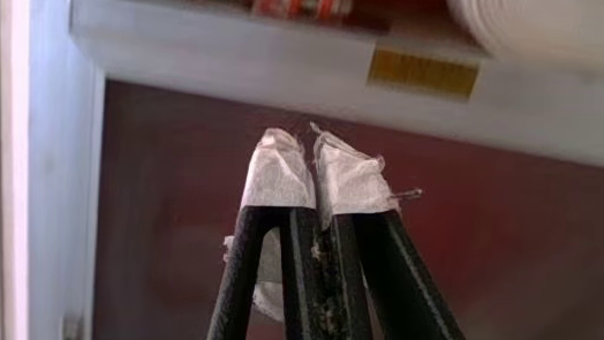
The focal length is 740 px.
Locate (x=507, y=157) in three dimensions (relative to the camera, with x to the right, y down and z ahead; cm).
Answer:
(17.6, -1.0, 66.6)

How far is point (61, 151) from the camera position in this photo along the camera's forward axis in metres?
0.685

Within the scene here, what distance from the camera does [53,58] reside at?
2.110 feet

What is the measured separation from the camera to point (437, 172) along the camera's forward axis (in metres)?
0.678

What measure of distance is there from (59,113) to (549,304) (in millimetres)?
500

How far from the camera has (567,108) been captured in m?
0.640

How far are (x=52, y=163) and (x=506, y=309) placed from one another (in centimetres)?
46.3

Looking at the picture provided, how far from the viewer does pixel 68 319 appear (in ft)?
2.567

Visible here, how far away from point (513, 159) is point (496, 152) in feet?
0.054

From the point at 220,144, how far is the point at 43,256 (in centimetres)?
23.4

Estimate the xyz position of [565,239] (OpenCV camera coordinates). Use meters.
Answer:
(0.239, 0.064, 0.707)

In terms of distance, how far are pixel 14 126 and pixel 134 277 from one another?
0.291 m

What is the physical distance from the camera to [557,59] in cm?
65.4

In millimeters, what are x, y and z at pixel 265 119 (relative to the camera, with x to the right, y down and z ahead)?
(-34, -44, 665)

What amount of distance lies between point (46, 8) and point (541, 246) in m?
0.491

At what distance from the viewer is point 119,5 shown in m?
0.619

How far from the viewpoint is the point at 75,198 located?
70.9 centimetres

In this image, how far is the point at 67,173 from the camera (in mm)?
695
